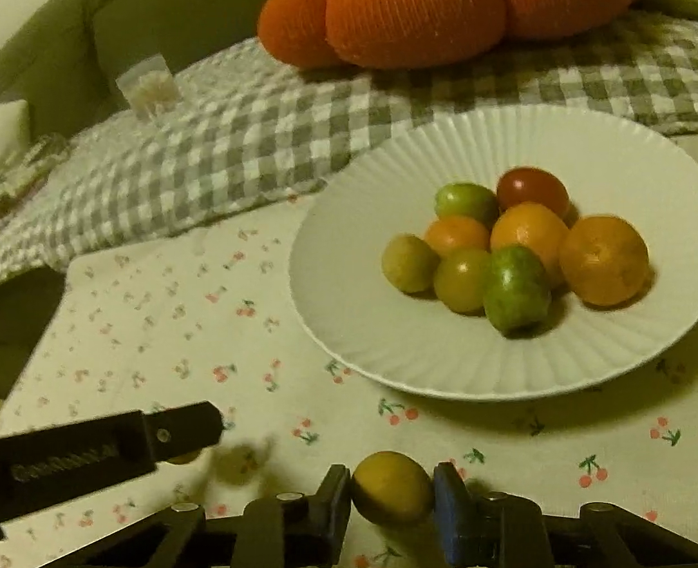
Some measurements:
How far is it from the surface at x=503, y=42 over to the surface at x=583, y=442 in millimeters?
Straight-line distance, the surface at x=503, y=42 to the surface at x=583, y=442: 312 mm.

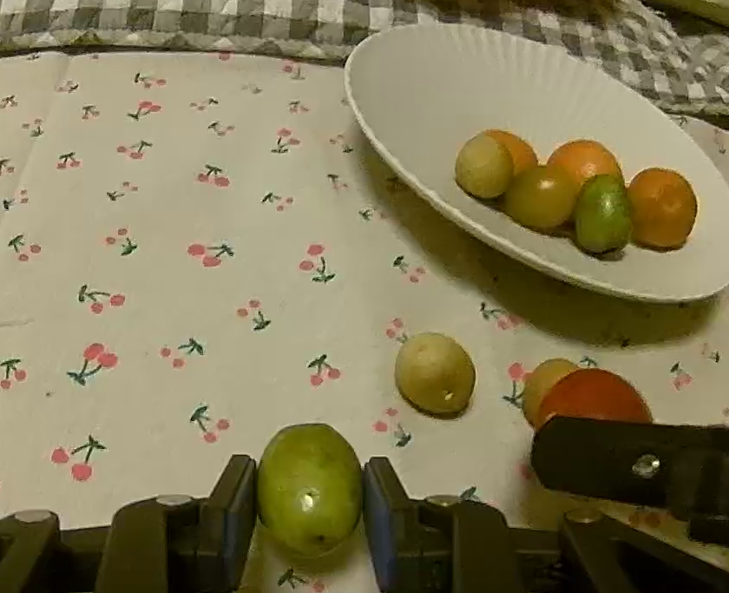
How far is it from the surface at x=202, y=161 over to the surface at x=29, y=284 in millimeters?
Straight-line distance, the surface at x=202, y=161 to the surface at x=29, y=284: 101 mm.

